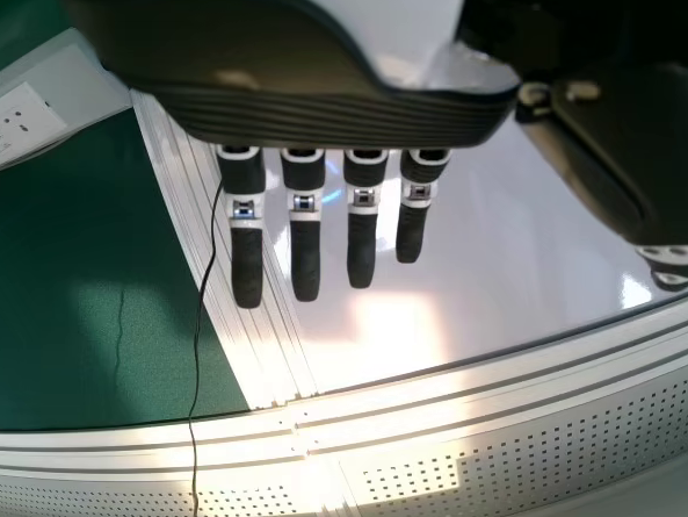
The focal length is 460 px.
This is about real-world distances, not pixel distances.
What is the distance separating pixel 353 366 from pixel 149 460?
33.2 centimetres

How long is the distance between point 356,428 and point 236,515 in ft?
0.87

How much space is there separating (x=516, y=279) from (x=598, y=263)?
9.3 cm

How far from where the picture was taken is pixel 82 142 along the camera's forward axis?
15.85 inches

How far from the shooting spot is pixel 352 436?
52.2 centimetres

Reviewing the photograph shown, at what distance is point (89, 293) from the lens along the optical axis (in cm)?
47.0

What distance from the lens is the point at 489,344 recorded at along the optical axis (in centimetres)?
47.6

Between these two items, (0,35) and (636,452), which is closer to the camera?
(0,35)

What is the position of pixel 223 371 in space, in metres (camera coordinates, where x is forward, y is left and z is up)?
(0.501, 0.137, -0.129)

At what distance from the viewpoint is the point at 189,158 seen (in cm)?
40.8

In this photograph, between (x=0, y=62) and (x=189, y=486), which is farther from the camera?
(x=189, y=486)

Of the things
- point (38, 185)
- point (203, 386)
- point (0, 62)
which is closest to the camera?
point (0, 62)

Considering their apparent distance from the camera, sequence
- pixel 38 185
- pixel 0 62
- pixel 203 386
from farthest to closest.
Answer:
pixel 203 386 → pixel 38 185 → pixel 0 62

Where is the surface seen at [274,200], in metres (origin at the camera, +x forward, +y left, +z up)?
(0.437, 0.067, 0.056)

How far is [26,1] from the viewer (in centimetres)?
32.0

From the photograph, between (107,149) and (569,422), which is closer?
(107,149)

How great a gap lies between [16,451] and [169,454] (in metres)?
0.32

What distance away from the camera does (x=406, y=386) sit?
1.614ft

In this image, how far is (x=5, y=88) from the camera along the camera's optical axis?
319 millimetres

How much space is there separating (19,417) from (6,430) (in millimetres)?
65

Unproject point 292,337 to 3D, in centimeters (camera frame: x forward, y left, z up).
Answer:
(47.9, 5.4, -8.4)

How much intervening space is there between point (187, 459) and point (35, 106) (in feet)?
1.52

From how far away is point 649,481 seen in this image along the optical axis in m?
0.54
